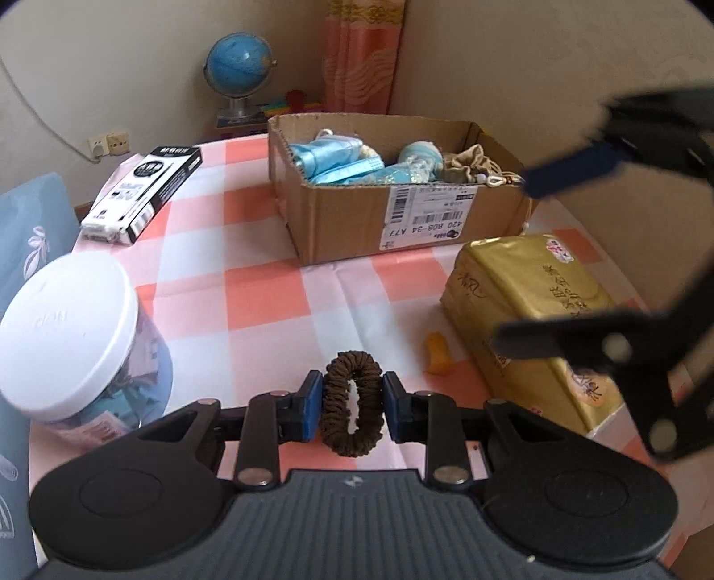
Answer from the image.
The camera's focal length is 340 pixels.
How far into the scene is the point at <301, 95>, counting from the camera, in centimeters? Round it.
about 98 centimeters
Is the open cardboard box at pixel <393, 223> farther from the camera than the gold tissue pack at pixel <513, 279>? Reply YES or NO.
YES
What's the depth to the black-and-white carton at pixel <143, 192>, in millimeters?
about 261 millimeters
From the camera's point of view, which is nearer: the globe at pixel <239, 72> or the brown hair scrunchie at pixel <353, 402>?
the brown hair scrunchie
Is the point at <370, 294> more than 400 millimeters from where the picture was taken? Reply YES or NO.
NO
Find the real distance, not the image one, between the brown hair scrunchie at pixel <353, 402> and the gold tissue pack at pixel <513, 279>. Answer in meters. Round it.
about 0.11 meters
